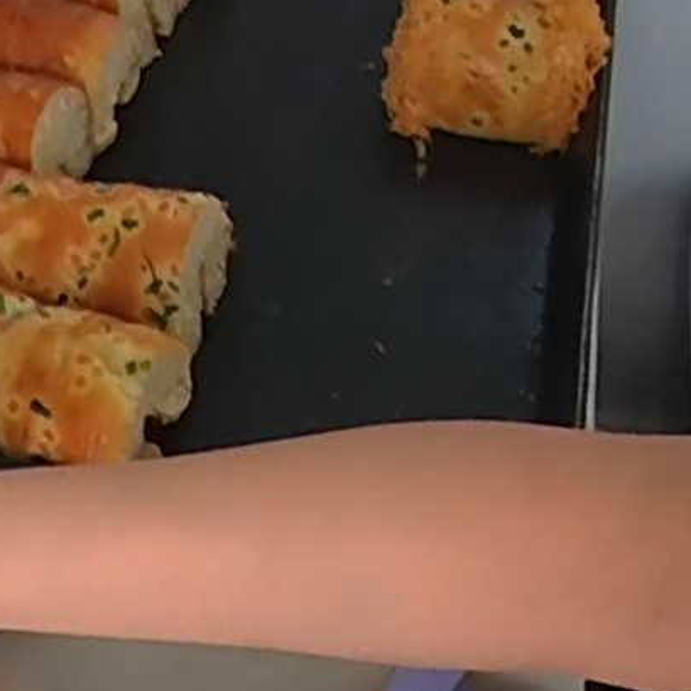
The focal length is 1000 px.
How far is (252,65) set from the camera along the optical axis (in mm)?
690

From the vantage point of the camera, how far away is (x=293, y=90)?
2.133ft

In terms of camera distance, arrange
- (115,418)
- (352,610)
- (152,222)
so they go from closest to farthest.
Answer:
1. (352,610)
2. (115,418)
3. (152,222)

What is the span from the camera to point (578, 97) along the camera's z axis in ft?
1.87

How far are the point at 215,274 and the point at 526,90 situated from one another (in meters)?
0.21

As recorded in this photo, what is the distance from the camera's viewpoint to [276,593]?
0.28 meters

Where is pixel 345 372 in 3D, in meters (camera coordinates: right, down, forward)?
(0.000, 0.013, 0.500)

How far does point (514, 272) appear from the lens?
53.9 cm

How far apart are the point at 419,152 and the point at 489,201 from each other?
55 mm

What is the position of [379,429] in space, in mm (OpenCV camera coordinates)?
(10, 25, 303)

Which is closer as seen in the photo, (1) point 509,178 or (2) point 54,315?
(2) point 54,315

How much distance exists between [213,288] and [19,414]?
136mm

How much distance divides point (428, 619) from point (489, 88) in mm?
373

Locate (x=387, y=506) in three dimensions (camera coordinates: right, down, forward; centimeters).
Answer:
(1.2, 4.5, 28.4)

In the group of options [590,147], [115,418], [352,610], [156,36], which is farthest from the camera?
[156,36]

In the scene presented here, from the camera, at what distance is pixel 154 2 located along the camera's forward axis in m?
0.66

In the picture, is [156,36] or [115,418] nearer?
[115,418]

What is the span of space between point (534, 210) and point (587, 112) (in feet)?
0.21

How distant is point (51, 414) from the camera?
0.41 metres

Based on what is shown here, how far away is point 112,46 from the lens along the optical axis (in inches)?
23.29

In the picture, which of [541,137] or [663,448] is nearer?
[663,448]

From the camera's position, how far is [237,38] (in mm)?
720

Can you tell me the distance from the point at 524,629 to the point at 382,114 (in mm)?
398
